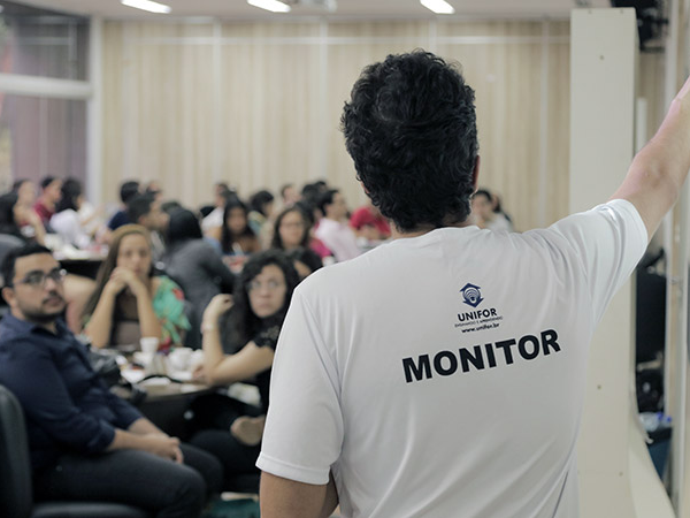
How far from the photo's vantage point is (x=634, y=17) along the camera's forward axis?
331cm

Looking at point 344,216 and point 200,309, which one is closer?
point 200,309

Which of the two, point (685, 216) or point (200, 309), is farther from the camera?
point (200, 309)

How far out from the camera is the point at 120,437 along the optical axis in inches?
169

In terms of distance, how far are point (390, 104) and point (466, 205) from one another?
0.19m

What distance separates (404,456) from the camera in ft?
4.85

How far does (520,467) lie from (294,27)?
13496 mm

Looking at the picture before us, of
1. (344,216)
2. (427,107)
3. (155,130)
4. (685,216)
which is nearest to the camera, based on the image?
(427,107)

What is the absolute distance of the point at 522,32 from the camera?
1401 cm

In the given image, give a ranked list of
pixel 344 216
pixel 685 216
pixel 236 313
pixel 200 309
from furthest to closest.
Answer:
pixel 344 216 → pixel 200 309 → pixel 236 313 → pixel 685 216

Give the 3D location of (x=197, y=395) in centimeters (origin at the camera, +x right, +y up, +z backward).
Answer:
(-69, -64, -510)

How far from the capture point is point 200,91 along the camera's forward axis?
14.8 m

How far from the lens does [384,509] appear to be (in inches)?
59.1

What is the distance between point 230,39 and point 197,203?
7.46ft

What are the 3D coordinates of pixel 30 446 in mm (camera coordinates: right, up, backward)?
(-1193, -709, -4092)

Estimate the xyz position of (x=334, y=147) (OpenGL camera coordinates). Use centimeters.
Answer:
(-15, 148, -1456)

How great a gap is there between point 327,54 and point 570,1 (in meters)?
3.46

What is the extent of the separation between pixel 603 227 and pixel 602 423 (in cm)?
204

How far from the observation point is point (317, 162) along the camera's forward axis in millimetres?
14638

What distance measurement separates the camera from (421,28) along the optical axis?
14.3 meters

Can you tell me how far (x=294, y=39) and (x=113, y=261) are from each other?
8.94m

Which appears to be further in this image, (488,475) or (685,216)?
(685,216)

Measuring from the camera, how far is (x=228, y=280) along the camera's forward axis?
25.2ft
